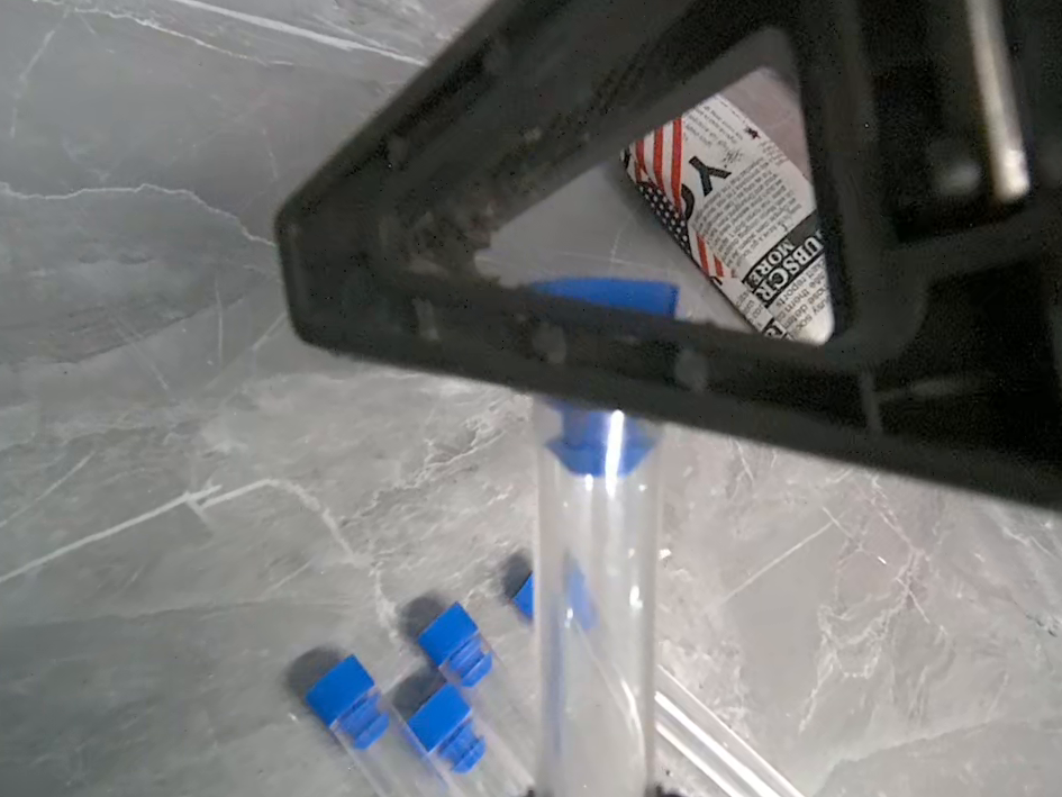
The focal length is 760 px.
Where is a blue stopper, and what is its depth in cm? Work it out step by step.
Pixel: (342, 696)
Edge pixels: (326, 674), (377, 738)
Apparent span = √((377 − 326)² + (738 − 674)²) = 82 px
Actual span ≈ 2.1 cm
Distance from the camera = focal length × actual span ÷ apparent span = 760 × 2.1 ÷ 82 = 19.5 cm
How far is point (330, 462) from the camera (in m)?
0.24
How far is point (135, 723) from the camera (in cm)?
19.0
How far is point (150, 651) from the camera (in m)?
0.20
